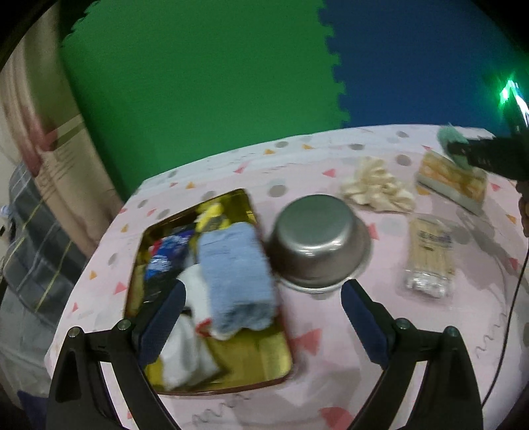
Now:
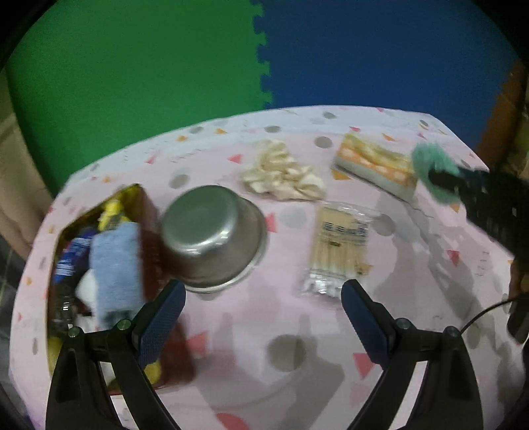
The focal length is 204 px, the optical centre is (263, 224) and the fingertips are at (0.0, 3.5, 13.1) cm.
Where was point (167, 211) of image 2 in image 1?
[280, 215]
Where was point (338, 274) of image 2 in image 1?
[435, 274]
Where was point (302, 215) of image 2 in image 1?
[397, 224]
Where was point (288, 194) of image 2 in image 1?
[385, 206]
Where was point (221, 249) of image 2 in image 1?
[337, 251]
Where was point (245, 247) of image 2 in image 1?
[355, 251]
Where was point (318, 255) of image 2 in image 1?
[418, 259]
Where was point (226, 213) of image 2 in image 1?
[342, 219]
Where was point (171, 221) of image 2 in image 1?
[287, 224]
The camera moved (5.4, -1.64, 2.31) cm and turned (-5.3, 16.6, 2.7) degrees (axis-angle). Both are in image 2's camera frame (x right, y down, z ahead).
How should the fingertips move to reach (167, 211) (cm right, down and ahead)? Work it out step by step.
Match in image 1: (280, 215)
Lens distortion: too large to triangulate
Depth: about 19.6 cm
Right of the camera: about -10.1 cm
Down from the camera: about -1.4 cm
From the fingertips = (right, down, depth) - fingertips = (-10.1, -1.4, 19.6) - (0.0, 3.5, 13.1) = (-10.1, -4.9, 6.5) cm
Between the fingers? no
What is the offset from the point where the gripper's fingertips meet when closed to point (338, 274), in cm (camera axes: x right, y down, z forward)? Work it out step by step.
Match in image 1: (435, 274)
Lens distortion: too large to triangulate
Depth: about 15.8 cm
Right of the camera: about 6.2 cm
Down from the camera: about 4.1 cm
From the fingertips = (right, down, depth) - fingertips = (6.2, 4.1, 15.8) - (0.0, 3.5, 13.1) = (6.2, 0.6, 2.7) cm
Between the fingers? no
